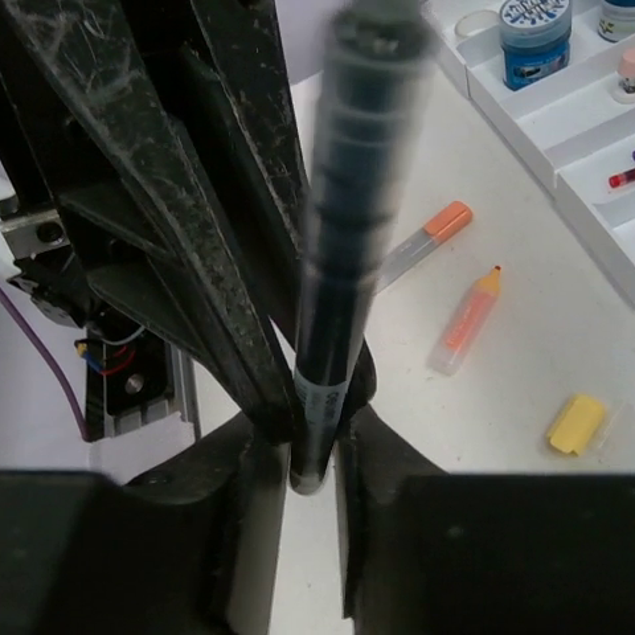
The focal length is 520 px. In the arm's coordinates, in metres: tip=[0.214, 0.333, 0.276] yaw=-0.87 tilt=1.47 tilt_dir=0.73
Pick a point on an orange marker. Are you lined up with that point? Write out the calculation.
Orange marker: pixel (474, 310)
Spot straight below the gripper: (313, 382)
Gap right in the picture ≈ 0.050 m
Gap up in the picture ≈ 0.169 m
Picture right, in the arm's axes = (cos(yaw), sin(yaw)) = (cos(-0.87), sin(-0.87)) = (0.645, -0.764)
Picture up, in the arm's axes = (-sin(yaw), cos(yaw)) = (0.764, 0.645)
Move = gap right × picture right + gap up × picture up = 0.050 × (0.645, -0.764) + 0.169 × (0.764, 0.645) = (0.161, 0.071) m
Goal = tip + move = (0.214, 0.333) + (0.161, 0.071) = (0.375, 0.404) m
Distance to move = √(0.161² + 0.071²) = 0.176 m
Lined up (within 0.02 m)? 0.176 ≥ 0.02, so no
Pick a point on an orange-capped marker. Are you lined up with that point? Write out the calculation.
Orange-capped marker: pixel (457, 214)
Spot straight below the gripper: (313, 382)
Gap right in the picture ≈ 0.049 m
Gap up in the picture ≈ 0.266 m
Picture right, in the arm's axes = (cos(yaw), sin(yaw)) = (cos(-0.87), sin(-0.87)) = (0.645, -0.764)
Picture up, in the arm's axes = (-sin(yaw), cos(yaw)) = (0.764, 0.645)
Move = gap right × picture right + gap up × picture up = 0.049 × (0.645, -0.764) + 0.266 × (0.764, 0.645) = (0.235, 0.134) m
Goal = tip + move = (0.214, 0.333) + (0.235, 0.134) = (0.449, 0.467) m
Distance to move = √(0.235² + 0.134²) = 0.271 m
Lined up (within 0.02 m)? 0.271 ≥ 0.02, so no
